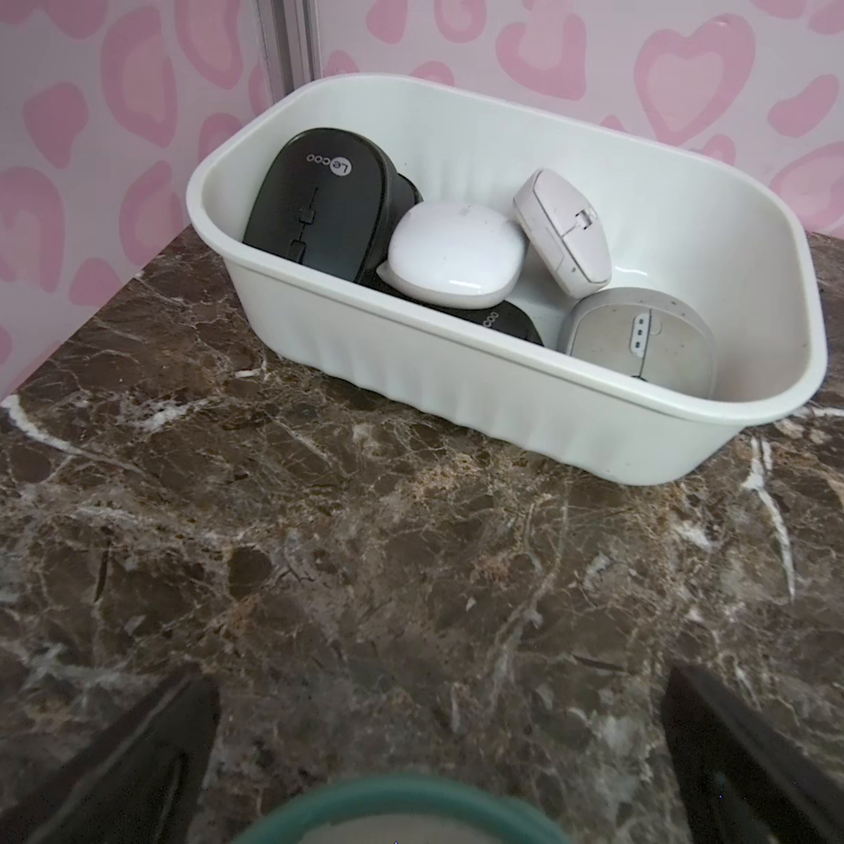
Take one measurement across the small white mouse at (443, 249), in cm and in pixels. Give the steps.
True span ≈ 5.6 cm
Edges: (395, 228), (515, 281)
Span in pixels = √((515 − 395)² + (281 − 228)²) = 131 px
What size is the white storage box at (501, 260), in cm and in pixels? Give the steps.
True span ≈ 24.3 cm
Edges: (210, 154), (822, 378)
Span in pixels = √((822 − 210)² + (378 − 154)²) = 652 px
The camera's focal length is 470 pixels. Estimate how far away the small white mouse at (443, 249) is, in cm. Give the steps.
Depth = focal length × true span ÷ span in pixels = 470 × 5.6 ÷ 131 = 20.1 cm
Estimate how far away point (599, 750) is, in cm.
14.8
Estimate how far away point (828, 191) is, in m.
0.332
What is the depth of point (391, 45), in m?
0.351
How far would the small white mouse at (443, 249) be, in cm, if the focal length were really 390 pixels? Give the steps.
Depth = focal length × true span ÷ span in pixels = 390 × 5.6 ÷ 131 = 16.7 cm
